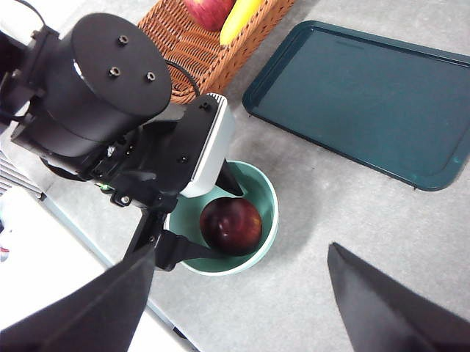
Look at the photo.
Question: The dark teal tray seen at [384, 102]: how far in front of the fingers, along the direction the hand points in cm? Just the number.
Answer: 27.7

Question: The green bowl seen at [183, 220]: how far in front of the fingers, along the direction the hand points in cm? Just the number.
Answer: 20.9

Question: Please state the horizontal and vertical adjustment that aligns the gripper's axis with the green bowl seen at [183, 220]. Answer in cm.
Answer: left by 6.2; down by 10.2

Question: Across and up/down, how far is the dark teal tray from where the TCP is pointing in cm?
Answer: right by 16.3; up by 1.3

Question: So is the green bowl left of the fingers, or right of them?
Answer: left

